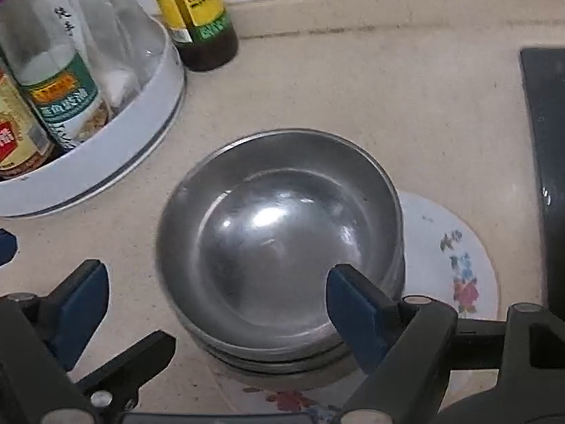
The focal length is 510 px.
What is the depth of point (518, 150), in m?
0.322
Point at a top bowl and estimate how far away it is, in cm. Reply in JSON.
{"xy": [254, 229], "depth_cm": 23.5}
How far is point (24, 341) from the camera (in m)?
0.075
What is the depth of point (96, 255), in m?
0.386
